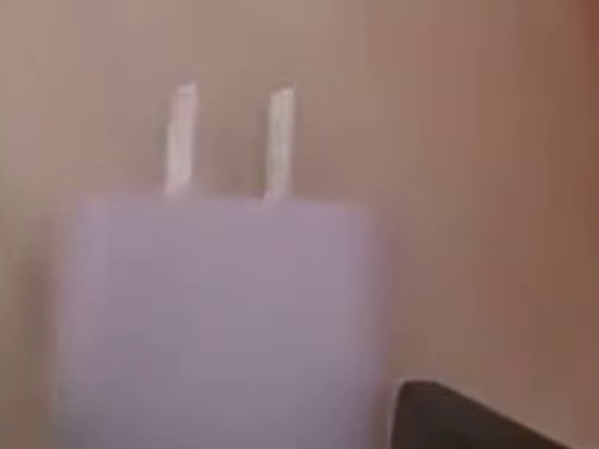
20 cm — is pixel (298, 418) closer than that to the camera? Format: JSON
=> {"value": true}
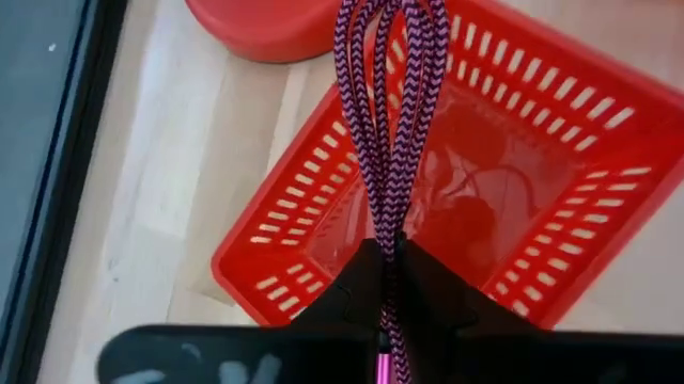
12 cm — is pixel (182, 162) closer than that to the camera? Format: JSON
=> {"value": false}
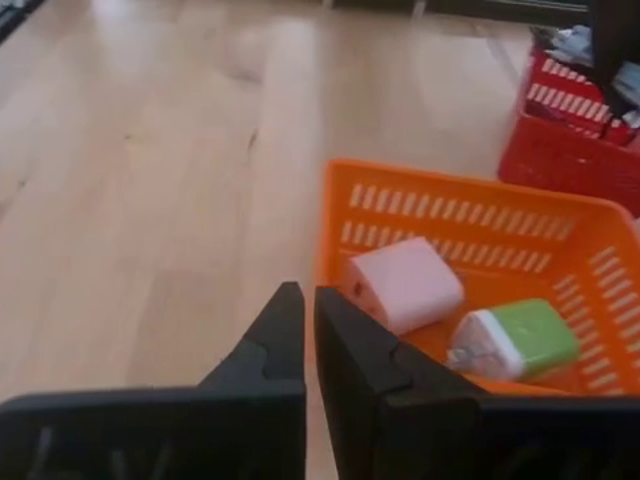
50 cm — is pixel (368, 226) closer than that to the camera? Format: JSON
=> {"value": true}
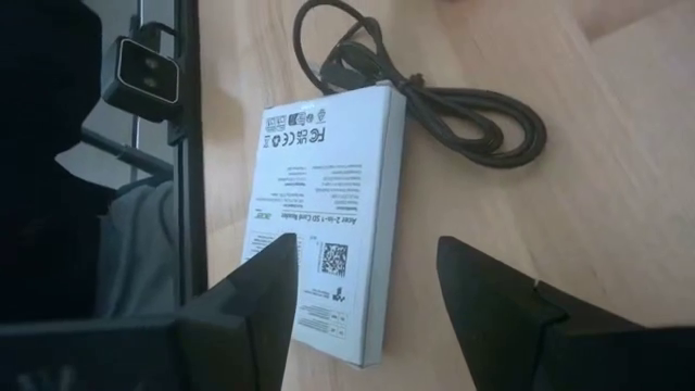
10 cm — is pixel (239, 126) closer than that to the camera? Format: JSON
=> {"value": false}
